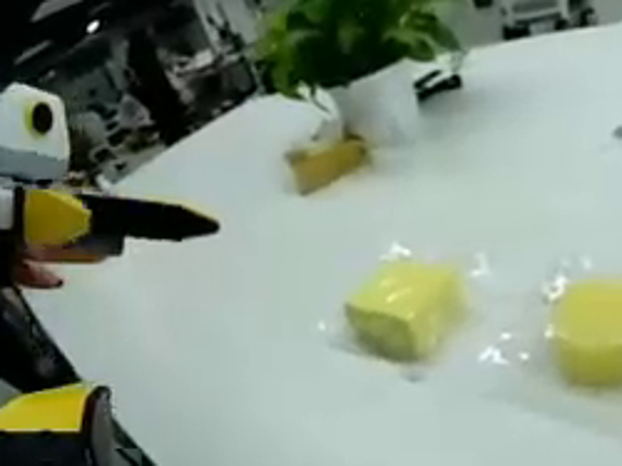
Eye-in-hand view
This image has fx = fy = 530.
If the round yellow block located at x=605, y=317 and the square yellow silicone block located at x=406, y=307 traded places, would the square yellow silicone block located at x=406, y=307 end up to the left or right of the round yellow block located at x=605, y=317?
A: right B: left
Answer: A
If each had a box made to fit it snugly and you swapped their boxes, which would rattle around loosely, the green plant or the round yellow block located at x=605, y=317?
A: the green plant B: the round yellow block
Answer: B
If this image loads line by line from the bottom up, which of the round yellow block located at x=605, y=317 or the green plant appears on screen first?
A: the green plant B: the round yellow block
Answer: B
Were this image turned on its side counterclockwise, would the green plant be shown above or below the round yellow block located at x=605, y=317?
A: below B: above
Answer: A
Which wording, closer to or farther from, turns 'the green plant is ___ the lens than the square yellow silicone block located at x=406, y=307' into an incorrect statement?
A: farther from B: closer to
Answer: B
